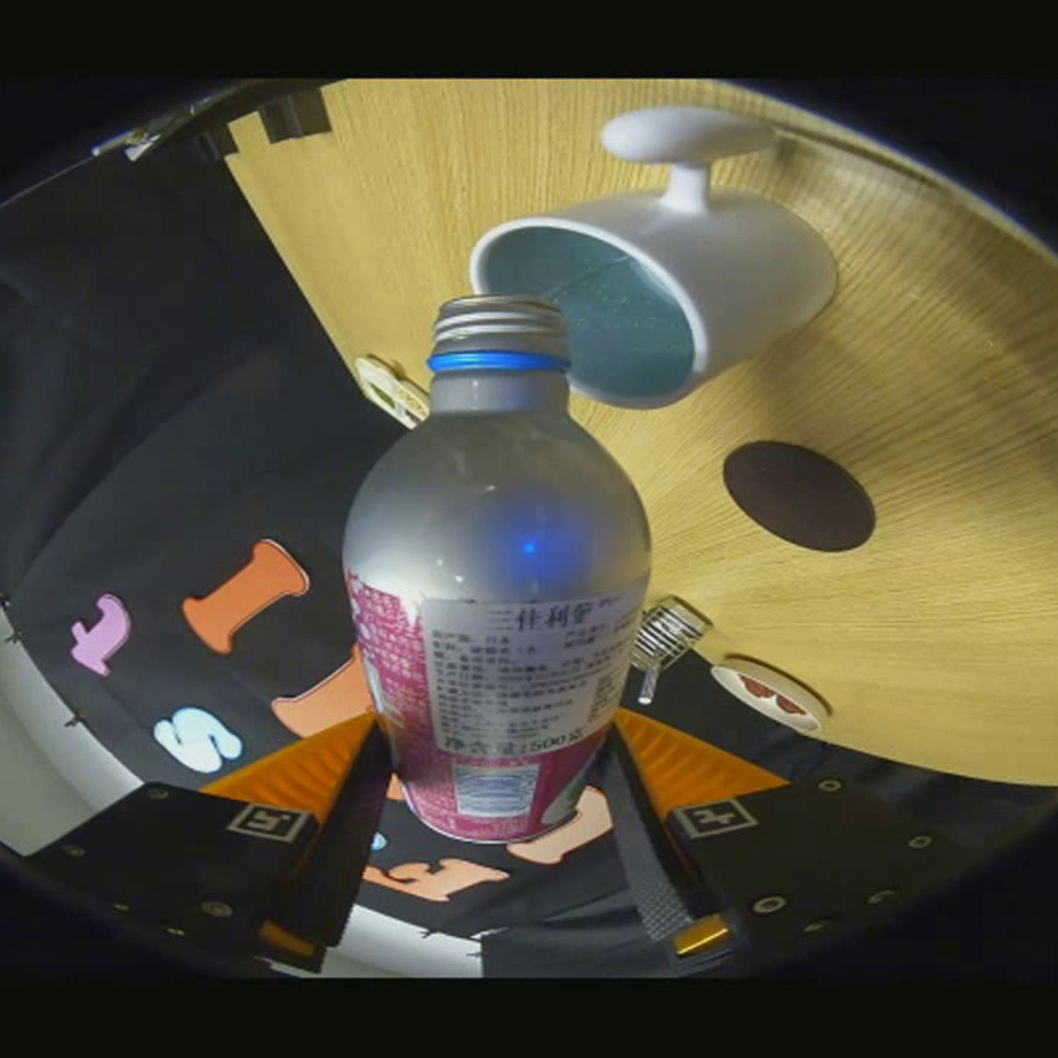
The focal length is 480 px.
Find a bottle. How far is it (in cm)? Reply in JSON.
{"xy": [495, 545], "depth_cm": 7.7}
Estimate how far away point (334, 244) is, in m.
0.286
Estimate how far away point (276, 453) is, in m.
0.616
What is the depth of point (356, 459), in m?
0.627
